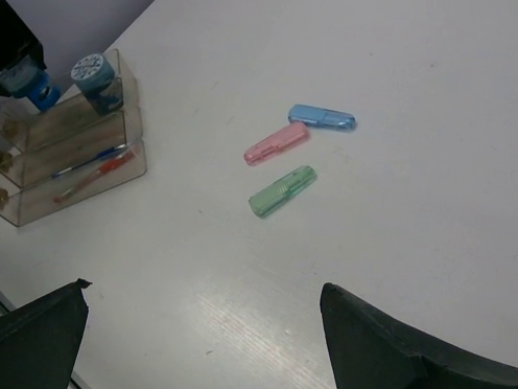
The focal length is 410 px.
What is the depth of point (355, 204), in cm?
44.5
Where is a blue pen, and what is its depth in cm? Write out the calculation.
Position in the image: (314, 117)
Edges: (288, 112), (355, 124)
Span in pixels = √((355 - 288)² + (124 - 112)²) = 68 px
Actual span ≈ 8.6 cm
Depth = focal length · actual span / span in pixels = 410 · 8.6 / 68 = 51.9 cm
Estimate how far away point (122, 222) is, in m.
0.551
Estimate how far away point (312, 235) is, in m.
0.444
